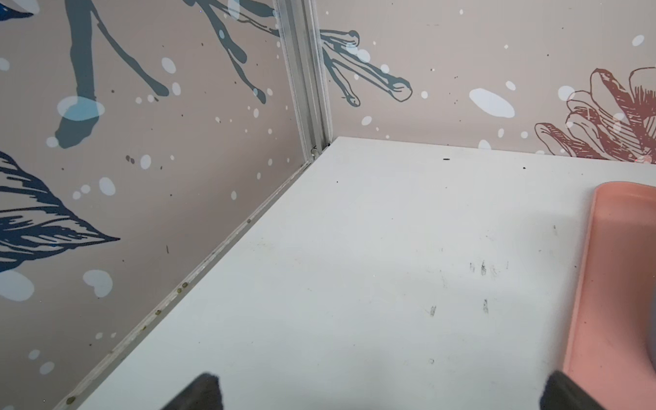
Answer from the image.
- Is the spot at pixel column 417, row 1 nearer the camera than the spot at pixel column 5, row 317, or is it the reverse? Reply in plain English.
- Between the spot at pixel column 417, row 1 and the spot at pixel column 5, row 317, the one closer to the camera is the spot at pixel column 5, row 317.
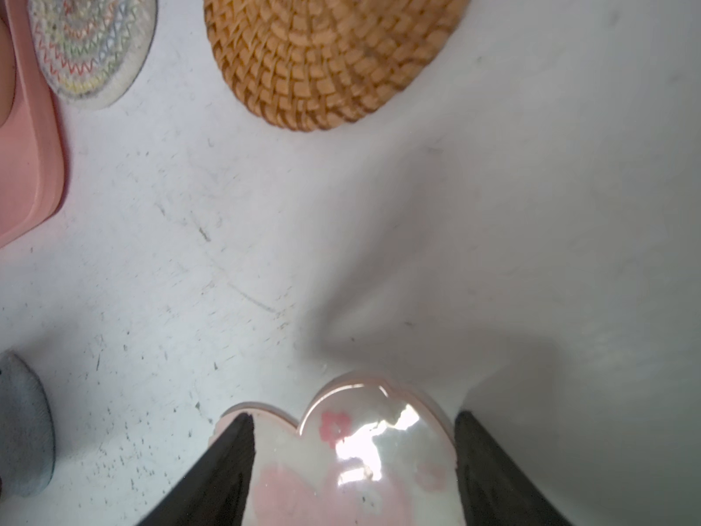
- Is the spot at pixel column 37, row 270 nearer the camera than the spot at pixel column 371, row 112, or is it the reverse? Reply in plain English.
- Between the spot at pixel column 37, row 270 and the spot at pixel column 371, row 112, the one closer to the camera is the spot at pixel column 371, row 112.
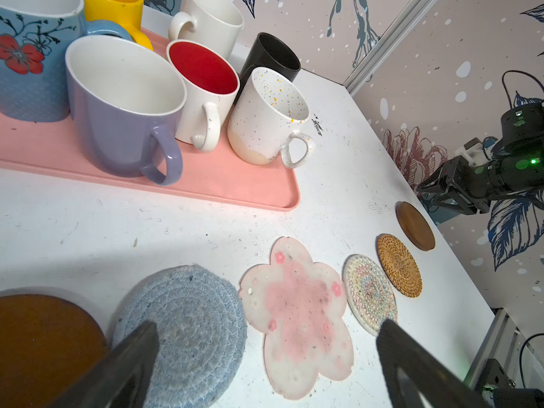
- Is the spot at pixel column 210, row 257 nearer the camera than the spot at pixel column 428, row 49, or is it the reverse? Reply in plain English.
- Between the spot at pixel column 210, row 257 and the spot at pixel column 428, row 49, the one closer to the camera is the spot at pixel column 210, row 257.
